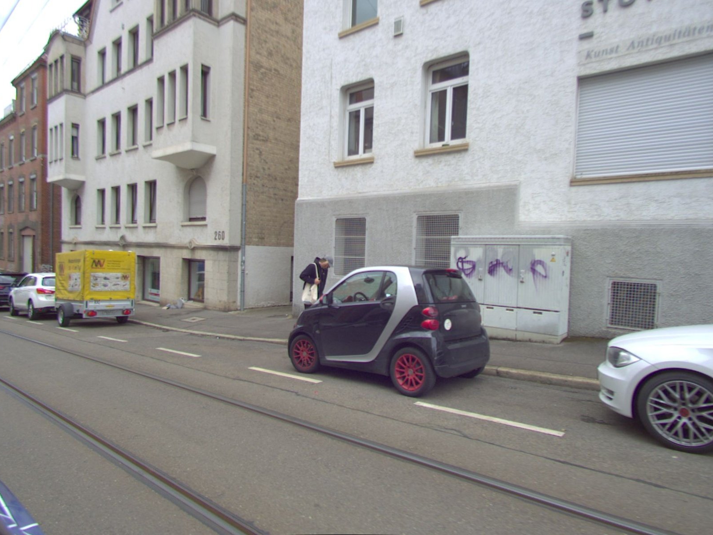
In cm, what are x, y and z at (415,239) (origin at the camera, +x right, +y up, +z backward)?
(129, 58, -966)

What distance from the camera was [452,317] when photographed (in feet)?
17.2

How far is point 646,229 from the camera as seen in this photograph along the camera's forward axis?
698cm

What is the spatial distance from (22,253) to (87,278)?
23536 millimetres

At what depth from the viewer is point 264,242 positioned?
15344mm

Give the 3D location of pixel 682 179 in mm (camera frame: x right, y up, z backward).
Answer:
(4859, 1284, -6765)

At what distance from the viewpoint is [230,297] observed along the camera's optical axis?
47.1 feet

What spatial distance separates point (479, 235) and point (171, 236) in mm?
12370

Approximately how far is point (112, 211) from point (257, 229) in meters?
9.54

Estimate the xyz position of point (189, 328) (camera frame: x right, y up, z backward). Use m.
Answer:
(-4.63, -1.63, -12.18)

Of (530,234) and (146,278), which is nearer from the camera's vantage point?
(530,234)

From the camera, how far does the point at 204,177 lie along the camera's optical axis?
49.5ft

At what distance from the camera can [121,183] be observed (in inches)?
761

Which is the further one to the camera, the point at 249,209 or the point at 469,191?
the point at 249,209

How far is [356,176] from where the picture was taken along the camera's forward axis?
10.8 metres

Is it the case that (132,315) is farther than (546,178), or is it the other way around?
(132,315)

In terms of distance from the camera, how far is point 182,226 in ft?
52.4

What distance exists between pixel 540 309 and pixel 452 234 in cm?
267

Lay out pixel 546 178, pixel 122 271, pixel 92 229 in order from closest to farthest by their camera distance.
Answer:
pixel 546 178 < pixel 122 271 < pixel 92 229

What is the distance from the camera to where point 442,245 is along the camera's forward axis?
9.76 meters

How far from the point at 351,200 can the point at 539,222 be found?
14.6 feet

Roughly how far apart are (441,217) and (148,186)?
13.6m

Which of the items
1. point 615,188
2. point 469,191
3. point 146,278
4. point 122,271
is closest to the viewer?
point 615,188
